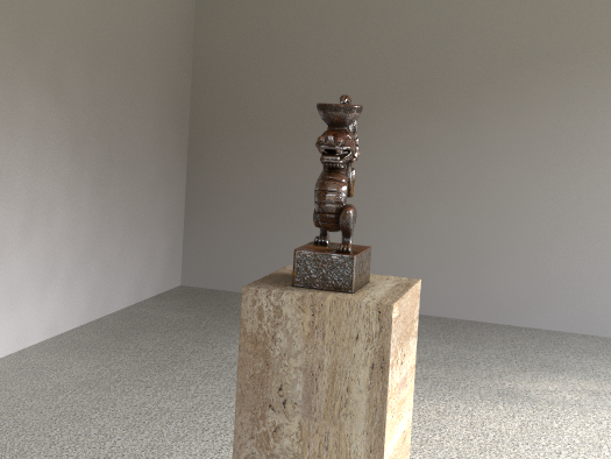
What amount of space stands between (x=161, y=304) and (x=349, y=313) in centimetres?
341

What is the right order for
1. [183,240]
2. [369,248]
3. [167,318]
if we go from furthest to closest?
[183,240] > [167,318] > [369,248]

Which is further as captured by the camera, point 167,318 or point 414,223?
point 414,223

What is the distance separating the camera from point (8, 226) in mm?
3937

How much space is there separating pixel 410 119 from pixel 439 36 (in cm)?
45

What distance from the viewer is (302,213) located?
559 centimetres

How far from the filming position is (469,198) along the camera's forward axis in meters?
5.35

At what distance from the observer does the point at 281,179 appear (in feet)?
18.4

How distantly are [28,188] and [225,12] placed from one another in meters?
1.96

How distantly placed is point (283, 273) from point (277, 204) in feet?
11.3

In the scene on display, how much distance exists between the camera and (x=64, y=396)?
355 centimetres

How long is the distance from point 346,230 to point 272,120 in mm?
3624

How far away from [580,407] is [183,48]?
9.15 feet

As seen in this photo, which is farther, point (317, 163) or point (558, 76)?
point (317, 163)

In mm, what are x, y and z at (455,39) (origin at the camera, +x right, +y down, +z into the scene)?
(760, -968, 5289)

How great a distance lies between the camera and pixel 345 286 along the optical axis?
199 cm

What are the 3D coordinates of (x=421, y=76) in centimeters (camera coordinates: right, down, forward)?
(60, -79, 535)

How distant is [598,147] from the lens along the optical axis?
5169 millimetres

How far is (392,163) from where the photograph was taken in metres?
5.44

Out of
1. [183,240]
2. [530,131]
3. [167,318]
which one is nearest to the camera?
[167,318]

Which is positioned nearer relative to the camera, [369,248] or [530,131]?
[369,248]

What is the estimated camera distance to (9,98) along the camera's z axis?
3.85 meters

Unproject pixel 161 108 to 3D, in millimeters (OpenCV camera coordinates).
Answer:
(-748, -624, 5294)
